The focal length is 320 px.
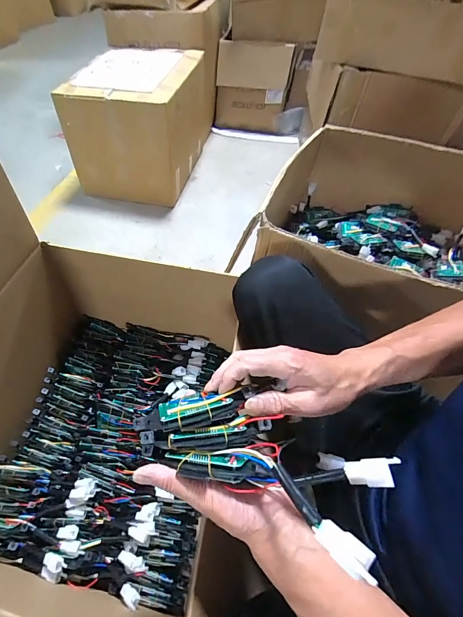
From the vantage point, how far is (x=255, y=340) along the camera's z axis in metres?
0.475

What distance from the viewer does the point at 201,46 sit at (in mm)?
1508

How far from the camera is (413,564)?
0.313 meters

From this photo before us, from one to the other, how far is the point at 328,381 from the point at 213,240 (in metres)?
1.001

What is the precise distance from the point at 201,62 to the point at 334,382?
1460mm

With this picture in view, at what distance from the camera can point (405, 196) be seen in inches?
37.01

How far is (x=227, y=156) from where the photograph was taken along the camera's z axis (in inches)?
64.79

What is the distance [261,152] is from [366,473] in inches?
65.91

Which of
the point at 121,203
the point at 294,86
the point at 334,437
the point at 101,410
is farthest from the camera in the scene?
the point at 294,86

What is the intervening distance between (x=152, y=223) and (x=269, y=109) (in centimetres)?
92.3

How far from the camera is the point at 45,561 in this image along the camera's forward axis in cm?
44.6

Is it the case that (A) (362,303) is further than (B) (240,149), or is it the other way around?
(B) (240,149)

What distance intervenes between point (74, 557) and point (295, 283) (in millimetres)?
559

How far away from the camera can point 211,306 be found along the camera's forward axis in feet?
2.178

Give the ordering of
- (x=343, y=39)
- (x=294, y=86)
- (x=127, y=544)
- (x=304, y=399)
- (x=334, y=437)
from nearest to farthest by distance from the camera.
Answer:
(x=304, y=399) < (x=334, y=437) < (x=127, y=544) < (x=343, y=39) < (x=294, y=86)

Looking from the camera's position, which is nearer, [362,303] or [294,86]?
[362,303]

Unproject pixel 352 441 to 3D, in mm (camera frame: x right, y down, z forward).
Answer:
(158, 182, 456)

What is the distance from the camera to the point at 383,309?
0.617m

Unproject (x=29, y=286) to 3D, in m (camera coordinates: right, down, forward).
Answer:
(-0.440, -0.047, 0.630)

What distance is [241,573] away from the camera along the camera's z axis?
1.231 ft

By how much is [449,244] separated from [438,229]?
48mm

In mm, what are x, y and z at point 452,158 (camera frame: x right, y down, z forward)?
(498, -344, 839)

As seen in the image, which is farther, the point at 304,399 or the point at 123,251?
the point at 123,251
